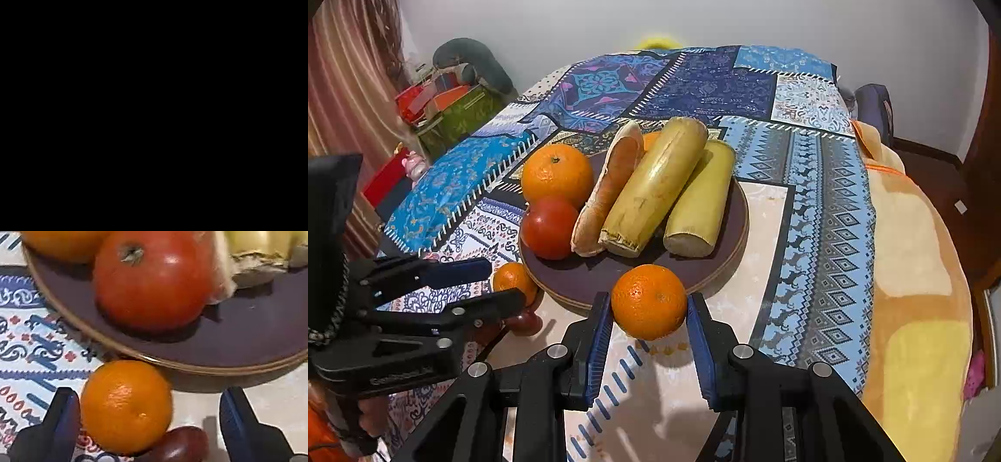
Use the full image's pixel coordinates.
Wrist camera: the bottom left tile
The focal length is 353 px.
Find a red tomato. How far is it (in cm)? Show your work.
Position in the image: (151, 274)
Endpoints: (92, 274), (211, 274)
Size in pixels = 211 - 92 = 119 px
Physical size ~ 4.7 cm
Distance = focal length * physical size / size in pixels = 353 * 4.7 / 119 = 13.9 cm
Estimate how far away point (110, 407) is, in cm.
12.2
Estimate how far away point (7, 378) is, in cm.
14.9
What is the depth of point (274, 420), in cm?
15.1
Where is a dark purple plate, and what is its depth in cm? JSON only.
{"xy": [265, 333], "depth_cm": 16.8}
